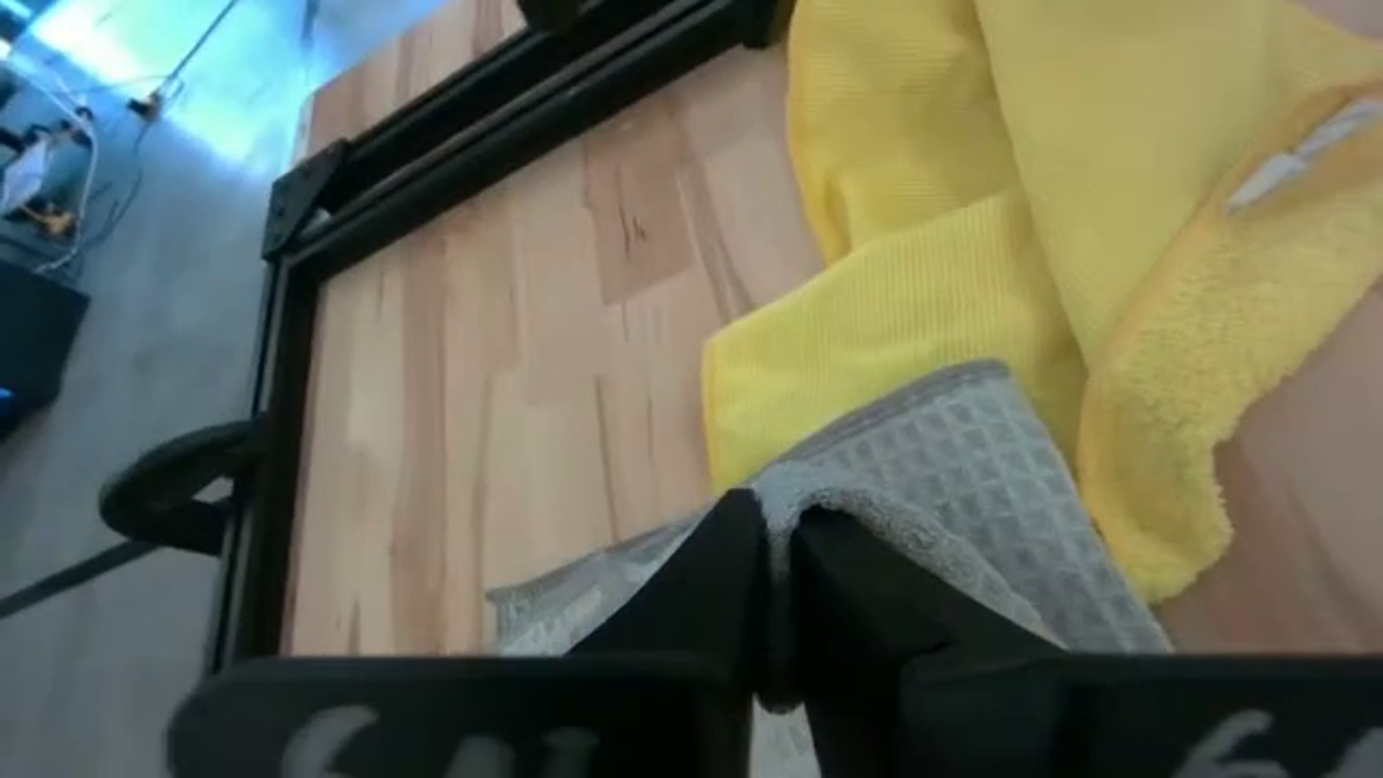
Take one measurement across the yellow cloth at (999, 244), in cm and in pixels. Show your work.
Actual size ≈ 15.8 cm
Edge pixels: (802, 193), (1329, 329)
Size in pixels = √((1329 − 802)² + (329 − 193)²) = 544 px
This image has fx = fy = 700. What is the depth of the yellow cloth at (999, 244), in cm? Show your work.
Depth = focal length × actual size ÷ size in pixels = 700 × 15.8 ÷ 544 = 20.3 cm
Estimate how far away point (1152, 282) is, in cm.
17.9
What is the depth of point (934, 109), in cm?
24.2
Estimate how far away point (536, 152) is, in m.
0.351
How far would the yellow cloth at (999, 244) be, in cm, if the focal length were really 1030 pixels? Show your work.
Depth = focal length × actual size ÷ size in pixels = 1030 × 15.8 ÷ 544 = 29.9 cm
